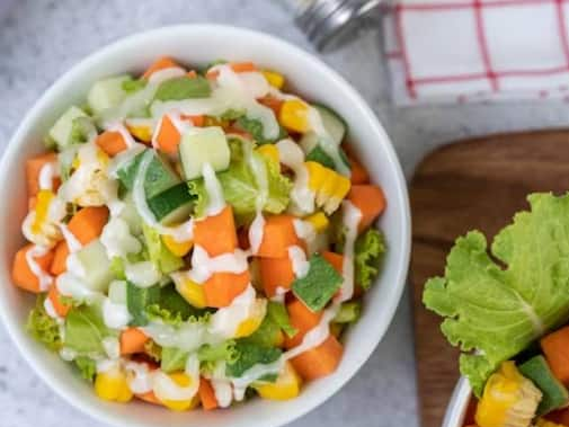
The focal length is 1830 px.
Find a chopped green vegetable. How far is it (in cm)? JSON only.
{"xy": [369, 257], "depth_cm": 68.2}
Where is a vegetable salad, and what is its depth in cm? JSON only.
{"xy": [198, 237], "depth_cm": 64.5}
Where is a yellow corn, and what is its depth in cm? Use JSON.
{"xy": [507, 401], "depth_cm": 62.6}
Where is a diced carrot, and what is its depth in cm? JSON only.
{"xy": [565, 354], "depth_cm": 64.1}
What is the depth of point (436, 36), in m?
0.753
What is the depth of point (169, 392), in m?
0.668
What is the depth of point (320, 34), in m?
0.740
